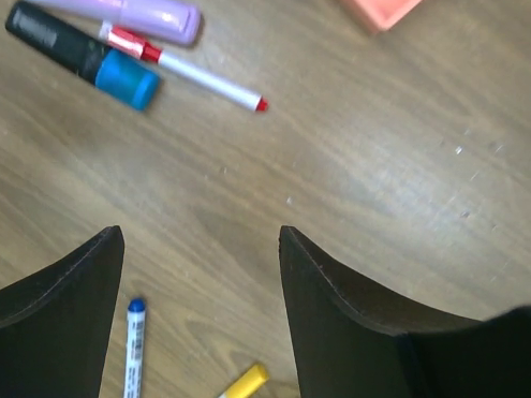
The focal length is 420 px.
How far left/right must the TCP travel to sit in line with the red-cap pen @ [138, 47]? -> left by 4.0 centimeters
Is the blue-cap marker @ [96, 61] beyond where the jaws end up after a 6 centimeters advance along their pointing direction? -> yes
The blue-cap marker @ [96, 61], left of the hand or right of it? -> left
Estimate how far the purple marker @ [147, 13] sits to the left or right of the gripper tips. -> left by 3.4 centimeters
How far forward is the purple marker @ [147, 13], measured from the fingertips along where the gripper points? -> about 15.6 centimeters
